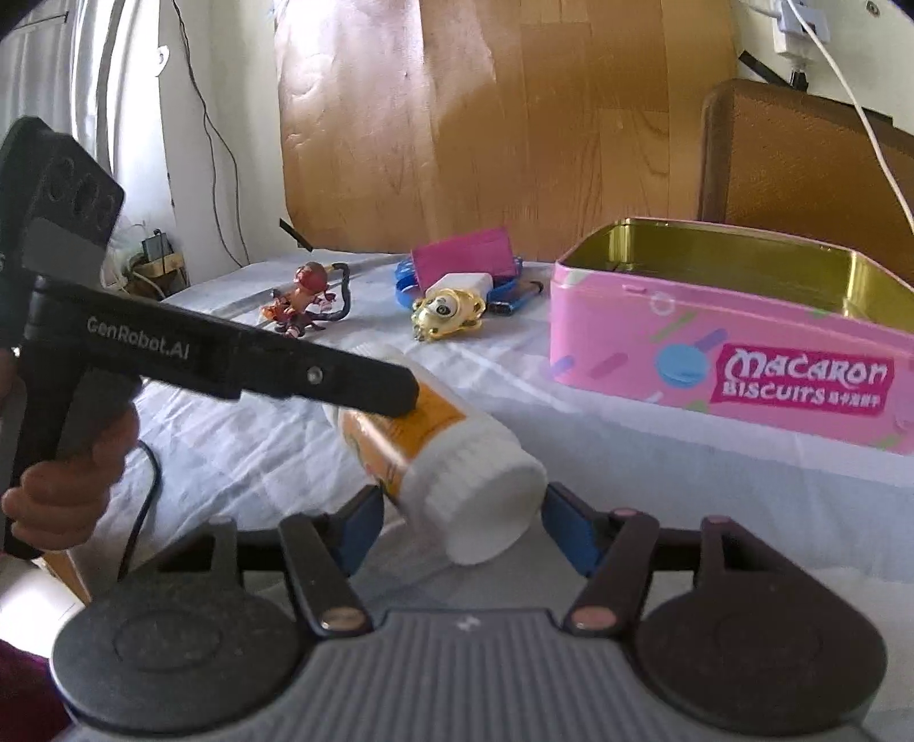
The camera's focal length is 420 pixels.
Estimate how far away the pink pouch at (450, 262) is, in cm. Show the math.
True size ≈ 9.7 cm
Edge pixels: (414, 269), (511, 251)
Size in pixels = √((511 − 414)² + (269 − 251)²) = 99 px
Distance from the camera = focal length × true size / size in pixels = 420 × 9.7 / 99 = 41.2 cm
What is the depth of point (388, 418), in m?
0.136
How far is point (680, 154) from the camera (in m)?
0.397
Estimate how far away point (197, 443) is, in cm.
22.3
